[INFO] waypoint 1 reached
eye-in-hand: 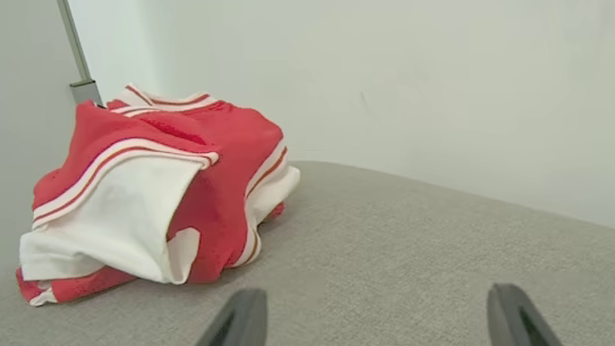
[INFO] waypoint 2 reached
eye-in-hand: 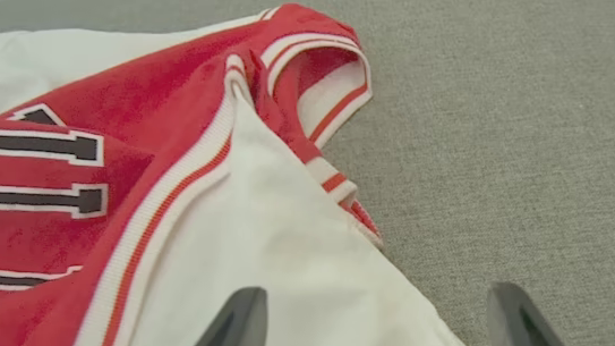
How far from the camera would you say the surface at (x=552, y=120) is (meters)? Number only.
0.244
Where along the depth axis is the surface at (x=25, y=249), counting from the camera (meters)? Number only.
0.213
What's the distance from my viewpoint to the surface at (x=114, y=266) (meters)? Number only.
0.177
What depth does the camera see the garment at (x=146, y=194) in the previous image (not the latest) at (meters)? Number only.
0.342
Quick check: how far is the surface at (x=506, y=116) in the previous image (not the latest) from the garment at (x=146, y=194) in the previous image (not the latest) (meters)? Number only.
0.416
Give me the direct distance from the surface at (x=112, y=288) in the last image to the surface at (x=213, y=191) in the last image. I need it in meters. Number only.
0.042
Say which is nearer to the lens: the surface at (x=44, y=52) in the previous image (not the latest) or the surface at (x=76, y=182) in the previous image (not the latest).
surface at (x=76, y=182) in the previous image (not the latest)
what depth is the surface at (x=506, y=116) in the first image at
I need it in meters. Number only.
0.607
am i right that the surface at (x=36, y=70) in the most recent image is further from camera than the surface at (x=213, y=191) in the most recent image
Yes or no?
yes
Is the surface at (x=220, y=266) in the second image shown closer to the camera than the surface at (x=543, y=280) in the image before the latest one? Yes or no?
yes
